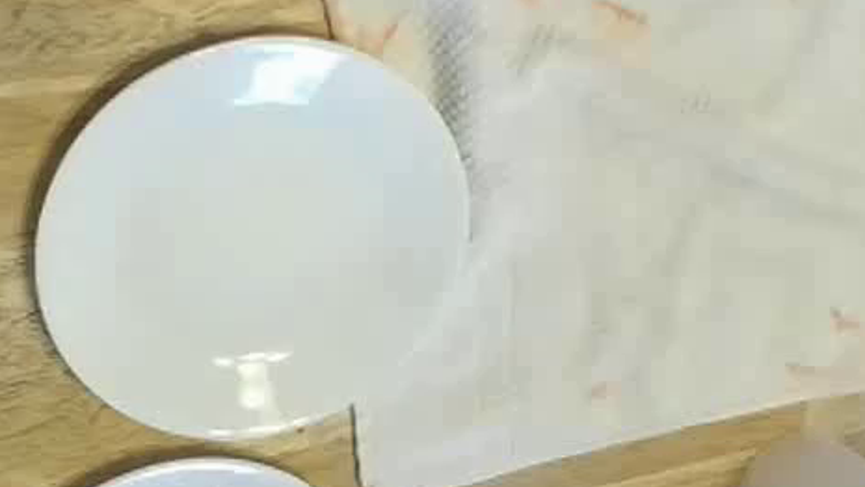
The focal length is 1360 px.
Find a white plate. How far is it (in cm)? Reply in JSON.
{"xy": [255, 201], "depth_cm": 52.3}
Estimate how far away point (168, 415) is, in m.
0.561
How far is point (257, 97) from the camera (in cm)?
50.0
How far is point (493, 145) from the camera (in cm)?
54.5
